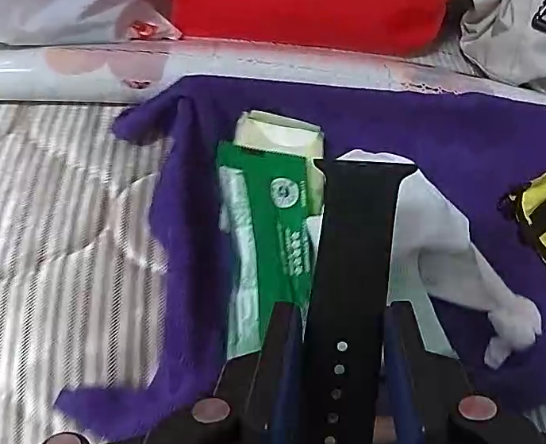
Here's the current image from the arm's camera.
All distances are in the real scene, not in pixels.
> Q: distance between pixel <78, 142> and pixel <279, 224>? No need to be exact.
6in
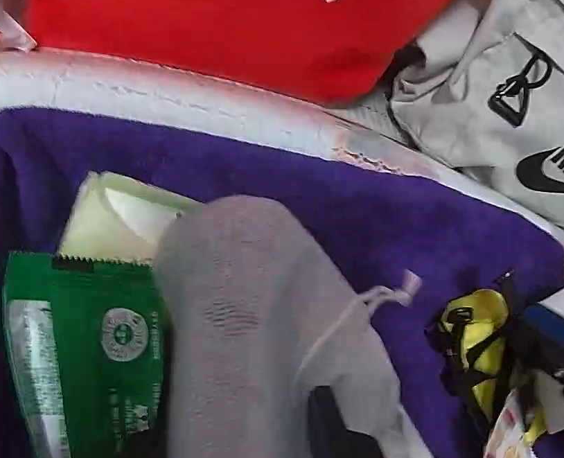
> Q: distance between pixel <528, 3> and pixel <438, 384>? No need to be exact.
11in
